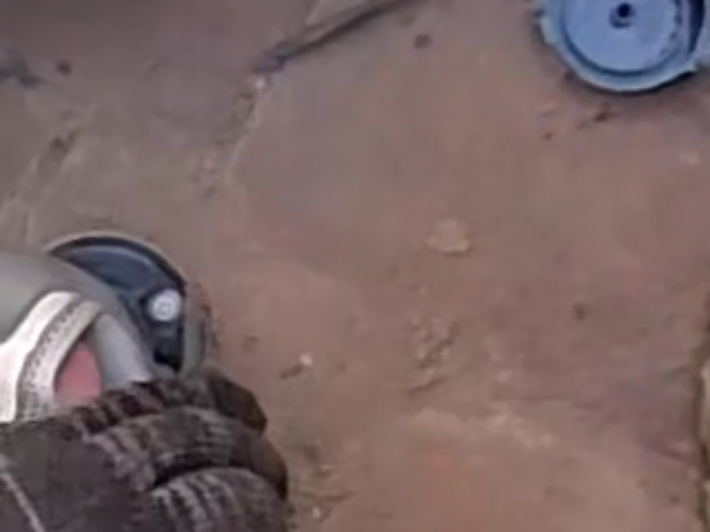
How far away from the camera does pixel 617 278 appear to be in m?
0.505

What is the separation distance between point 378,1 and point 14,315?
17.3 centimetres

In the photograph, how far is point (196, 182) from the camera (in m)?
0.500

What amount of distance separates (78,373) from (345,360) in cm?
10.9

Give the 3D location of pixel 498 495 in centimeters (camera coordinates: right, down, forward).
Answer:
(4.8, 7.9, 50.1)

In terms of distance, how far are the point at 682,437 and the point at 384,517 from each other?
0.104 metres

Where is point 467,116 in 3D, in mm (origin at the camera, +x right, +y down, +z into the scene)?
(38, -52, 502)

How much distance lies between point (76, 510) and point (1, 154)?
214 mm

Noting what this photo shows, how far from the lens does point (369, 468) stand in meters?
0.501

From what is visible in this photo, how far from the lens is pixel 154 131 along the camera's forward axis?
19.61 inches

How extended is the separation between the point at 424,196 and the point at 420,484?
0.328ft

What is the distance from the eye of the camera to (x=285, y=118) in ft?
1.645

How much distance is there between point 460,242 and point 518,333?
3.7cm

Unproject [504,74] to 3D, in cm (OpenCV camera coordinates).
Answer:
(5.1, -6.6, 50.0)

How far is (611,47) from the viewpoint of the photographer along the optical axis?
0.500m

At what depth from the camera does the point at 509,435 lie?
1.648 feet

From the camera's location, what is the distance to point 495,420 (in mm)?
503

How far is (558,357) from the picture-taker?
50.4 centimetres
